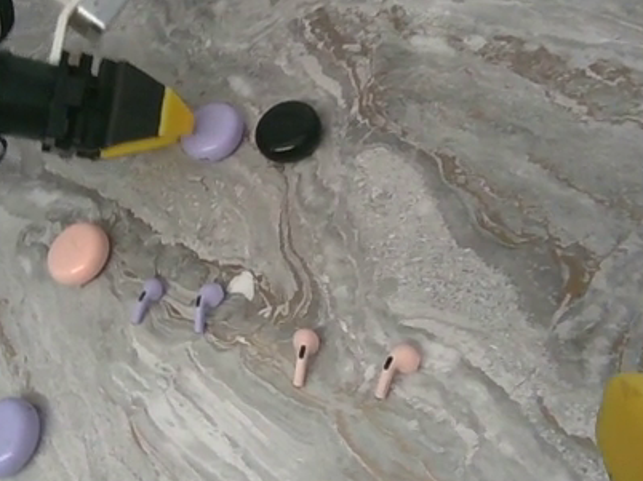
- From the camera's view, a person staring at the black round disc located at (288,133) hears 'look at the pink round disc located at (79,253)'. Which way do they turn, right or left?
= left
- After turning the image 90 degrees counterclockwise, is the pink round disc located at (79,253) above or below the black round disc located at (288,133)?
= below
- If the image is covered over from the bottom upward, is the pink round disc located at (79,253) hidden before the black round disc located at (288,133)?
= yes
